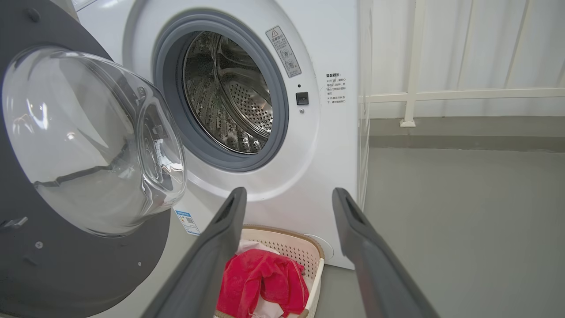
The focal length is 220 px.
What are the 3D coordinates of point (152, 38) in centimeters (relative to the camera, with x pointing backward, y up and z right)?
(-44.2, 24.6, -26.7)

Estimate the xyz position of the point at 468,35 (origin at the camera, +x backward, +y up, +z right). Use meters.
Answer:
(-0.907, 0.531, 0.817)

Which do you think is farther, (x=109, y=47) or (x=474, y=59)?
(x=474, y=59)

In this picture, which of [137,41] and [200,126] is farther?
[200,126]

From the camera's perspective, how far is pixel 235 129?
0.762 metres

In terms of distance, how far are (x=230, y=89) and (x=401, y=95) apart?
2.705 ft

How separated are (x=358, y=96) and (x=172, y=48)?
385 mm

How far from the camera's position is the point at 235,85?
2.478ft

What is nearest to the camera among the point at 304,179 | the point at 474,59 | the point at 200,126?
the point at 304,179

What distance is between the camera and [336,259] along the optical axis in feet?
1.779

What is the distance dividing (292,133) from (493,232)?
649mm

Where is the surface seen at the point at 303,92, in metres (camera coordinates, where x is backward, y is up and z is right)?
(-0.386, 0.115, 0.040)

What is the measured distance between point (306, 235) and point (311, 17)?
450mm

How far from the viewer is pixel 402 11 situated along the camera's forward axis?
3.025 feet

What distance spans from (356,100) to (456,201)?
25.31 inches

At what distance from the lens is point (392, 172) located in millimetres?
931

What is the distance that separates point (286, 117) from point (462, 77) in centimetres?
105.5

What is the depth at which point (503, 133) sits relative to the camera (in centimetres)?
95.4

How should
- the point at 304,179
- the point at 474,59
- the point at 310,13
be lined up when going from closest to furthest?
the point at 310,13
the point at 304,179
the point at 474,59

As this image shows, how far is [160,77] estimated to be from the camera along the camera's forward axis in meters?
0.488

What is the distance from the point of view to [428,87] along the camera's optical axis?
106.9 centimetres

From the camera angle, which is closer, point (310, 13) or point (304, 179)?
point (310, 13)

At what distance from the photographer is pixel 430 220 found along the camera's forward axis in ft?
2.200
